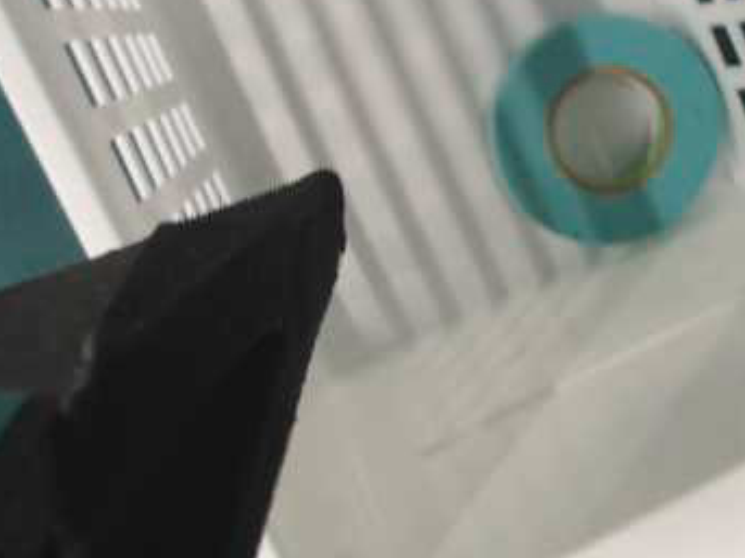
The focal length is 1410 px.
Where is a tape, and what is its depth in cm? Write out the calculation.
Position in the image: (604, 129)
Edges: (567, 234), (644, 22)
Size in pixels = √((644 − 567)² + (234 − 22)²) = 226 px
Actual size ≈ 5.3 cm
Depth = focal length × actual size / size in pixels = 1410 × 5.3 / 226 = 33.1 cm
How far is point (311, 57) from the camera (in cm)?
31.6
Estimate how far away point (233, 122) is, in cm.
31.2
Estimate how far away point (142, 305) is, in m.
0.107
